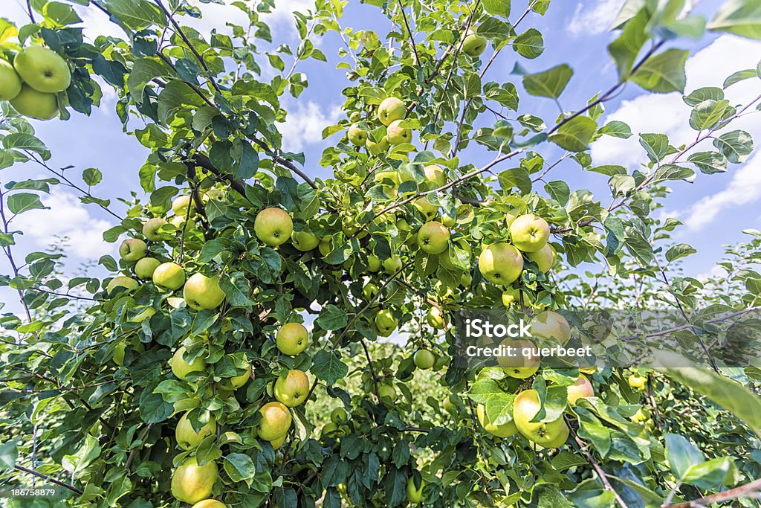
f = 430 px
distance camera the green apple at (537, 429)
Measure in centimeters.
The green apple at (537, 429) sits about 50.0 cm away.

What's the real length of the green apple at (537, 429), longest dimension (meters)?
It comes to about 0.076 m.

